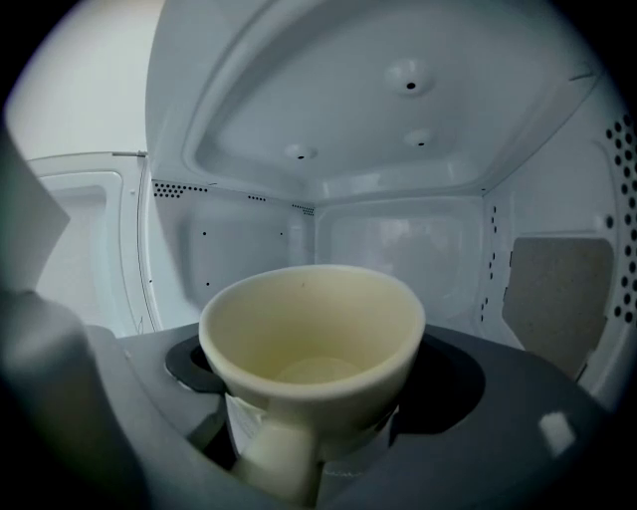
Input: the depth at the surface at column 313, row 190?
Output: Around 0.552 meters.
